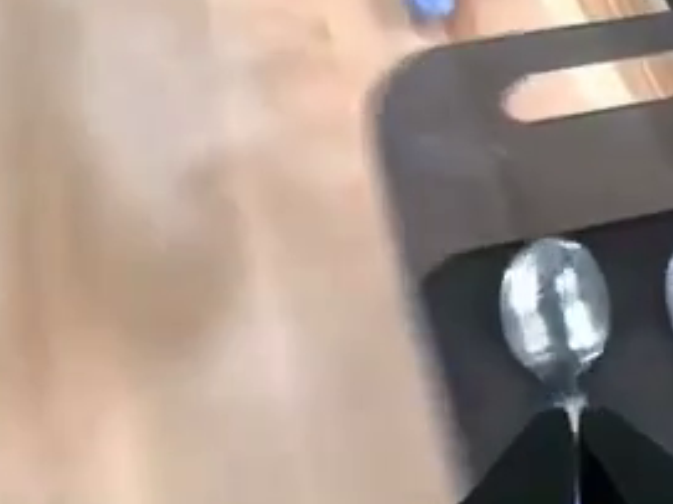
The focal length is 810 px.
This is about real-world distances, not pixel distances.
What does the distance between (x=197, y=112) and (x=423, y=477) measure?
15.9 centimetres

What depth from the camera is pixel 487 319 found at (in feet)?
0.826

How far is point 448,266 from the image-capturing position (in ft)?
0.863

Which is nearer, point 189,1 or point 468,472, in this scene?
point 468,472

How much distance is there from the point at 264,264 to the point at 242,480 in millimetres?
72

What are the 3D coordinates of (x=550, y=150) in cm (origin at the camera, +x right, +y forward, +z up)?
(6.2, 22.8, 3.0)

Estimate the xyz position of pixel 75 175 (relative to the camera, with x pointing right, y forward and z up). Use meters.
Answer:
(-0.086, 0.299, 0.026)

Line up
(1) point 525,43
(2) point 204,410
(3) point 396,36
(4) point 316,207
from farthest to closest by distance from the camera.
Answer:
(3) point 396,36, (4) point 316,207, (2) point 204,410, (1) point 525,43

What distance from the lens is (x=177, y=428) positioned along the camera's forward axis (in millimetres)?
245

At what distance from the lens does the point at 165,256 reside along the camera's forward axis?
0.911 feet

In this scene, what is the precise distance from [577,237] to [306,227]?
0.298 feet

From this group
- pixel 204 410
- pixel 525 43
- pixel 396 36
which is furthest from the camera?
pixel 396 36

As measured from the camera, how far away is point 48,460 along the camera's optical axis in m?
0.244

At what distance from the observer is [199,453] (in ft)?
0.789

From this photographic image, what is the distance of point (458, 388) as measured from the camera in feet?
0.793

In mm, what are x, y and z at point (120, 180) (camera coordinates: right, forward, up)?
(-71, 296, 24)

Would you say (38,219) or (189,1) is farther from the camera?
(189,1)

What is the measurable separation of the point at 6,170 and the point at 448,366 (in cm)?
16.7

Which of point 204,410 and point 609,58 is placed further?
point 204,410

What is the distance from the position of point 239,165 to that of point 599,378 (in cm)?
14.4

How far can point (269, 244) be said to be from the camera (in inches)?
10.91

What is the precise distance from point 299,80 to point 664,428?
18.3cm

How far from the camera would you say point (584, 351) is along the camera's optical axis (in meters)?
0.232
